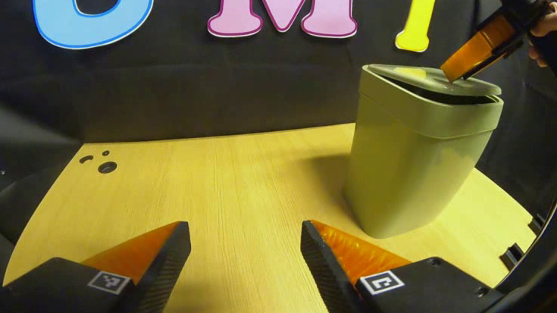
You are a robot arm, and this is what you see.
Looking through the camera, the pale wooden desktop located at (x=226, y=195) is about 472 millimeters away.
Depth-wise, of point (x=280, y=57) and the tall olive-green plastic garbage bin located at (x=414, y=157), the nearer is the tall olive-green plastic garbage bin located at (x=414, y=157).
The picture puts point (x=250, y=52) at a depth of 467 millimeters.
The range from the camera to point (x=68, y=231) is 306 millimeters.
The pale wooden desktop located at (x=226, y=195) and the tall olive-green plastic garbage bin located at (x=414, y=157) sit about 347 millimeters from each other.
